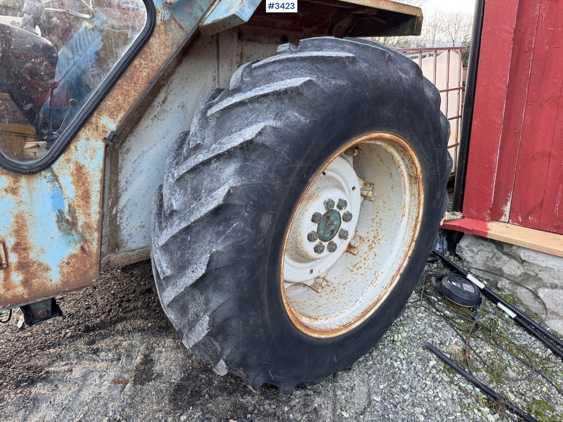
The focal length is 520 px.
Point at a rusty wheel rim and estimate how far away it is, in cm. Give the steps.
Location: (368, 242)
Edges: (307, 335), (395, 136)
Span in the image = √((395 - 307)² + (335 - 136)²) = 218 px
Real span ≈ 95.5 cm
Distance from the camera = focal length × real span / span in the image = 520 × 95.5 / 218 = 227.8 cm
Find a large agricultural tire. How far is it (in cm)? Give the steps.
Location: (278, 197)
Edges: (221, 372), (379, 45)
Span in the image = √((379 - 221)² + (372 - 45)²) = 363 px
Real span ≈ 126.3 cm
Distance from the camera = focal length × real span / span in the image = 520 × 126.3 / 363 = 180.9 cm
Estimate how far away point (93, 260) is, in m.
1.75
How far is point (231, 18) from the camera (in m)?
1.69
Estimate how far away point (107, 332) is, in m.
2.39
